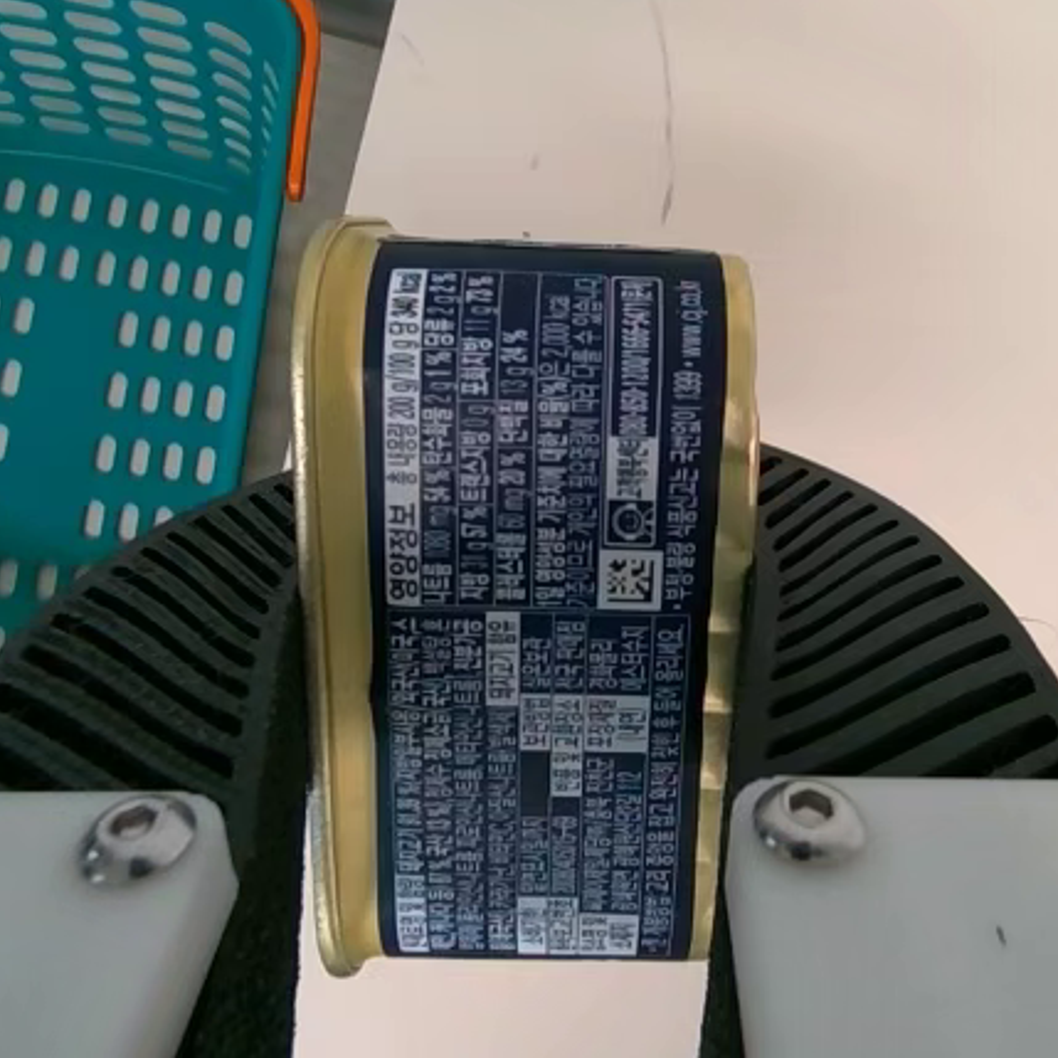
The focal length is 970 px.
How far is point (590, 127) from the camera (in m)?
0.415
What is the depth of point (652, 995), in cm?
34.8
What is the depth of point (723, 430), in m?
0.102
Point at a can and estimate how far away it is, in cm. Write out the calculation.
Location: (556, 615)
Endpoints: (522, 245), (542, 957)
Apparent span = √((542 − 522)² + (957 − 245)²) = 712 px
Actual span ≈ 8.2 cm
Depth = focal length × actual span / apparent span = 970 × 8.2 / 712 = 11.2 cm
